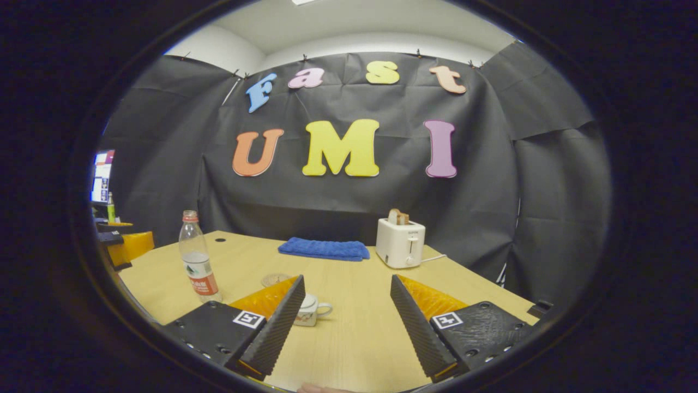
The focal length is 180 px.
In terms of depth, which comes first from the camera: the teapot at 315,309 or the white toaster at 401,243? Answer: the teapot
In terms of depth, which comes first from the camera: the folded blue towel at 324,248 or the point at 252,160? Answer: the folded blue towel at 324,248
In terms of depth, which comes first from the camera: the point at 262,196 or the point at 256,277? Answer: the point at 256,277
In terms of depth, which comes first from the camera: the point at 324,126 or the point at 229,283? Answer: the point at 229,283
